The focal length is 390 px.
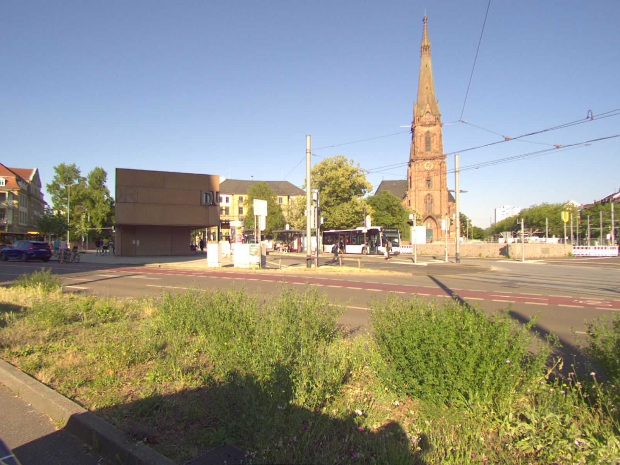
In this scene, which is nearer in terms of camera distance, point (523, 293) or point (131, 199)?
point (523, 293)

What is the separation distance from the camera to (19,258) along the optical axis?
27502mm

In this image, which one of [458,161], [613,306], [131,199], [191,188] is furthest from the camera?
[191,188]

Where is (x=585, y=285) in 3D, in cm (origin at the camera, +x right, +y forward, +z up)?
(963, 1436, -179)

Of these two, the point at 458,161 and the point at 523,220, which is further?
the point at 523,220

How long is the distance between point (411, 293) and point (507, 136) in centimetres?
826

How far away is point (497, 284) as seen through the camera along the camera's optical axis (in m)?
14.7

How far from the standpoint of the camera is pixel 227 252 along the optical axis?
106 ft

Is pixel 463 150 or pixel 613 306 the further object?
pixel 463 150

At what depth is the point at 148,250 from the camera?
119ft

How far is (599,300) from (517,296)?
1773 mm

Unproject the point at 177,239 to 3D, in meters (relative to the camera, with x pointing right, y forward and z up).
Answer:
(-13.39, 38.01, -0.66)

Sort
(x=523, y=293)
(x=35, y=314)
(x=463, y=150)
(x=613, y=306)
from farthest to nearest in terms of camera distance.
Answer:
1. (x=463, y=150)
2. (x=523, y=293)
3. (x=613, y=306)
4. (x=35, y=314)

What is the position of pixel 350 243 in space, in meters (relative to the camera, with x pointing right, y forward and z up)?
(4.43, 43.85, -1.23)

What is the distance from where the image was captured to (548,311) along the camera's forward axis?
28.3ft

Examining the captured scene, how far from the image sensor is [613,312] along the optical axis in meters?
8.84

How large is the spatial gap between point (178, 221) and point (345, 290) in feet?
84.9

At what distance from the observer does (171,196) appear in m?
34.1

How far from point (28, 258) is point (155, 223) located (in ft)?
32.3

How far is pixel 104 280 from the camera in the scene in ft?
49.9

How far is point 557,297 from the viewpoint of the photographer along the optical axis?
11.1m

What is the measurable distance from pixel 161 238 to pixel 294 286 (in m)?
27.7

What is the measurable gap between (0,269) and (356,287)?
71.8 ft
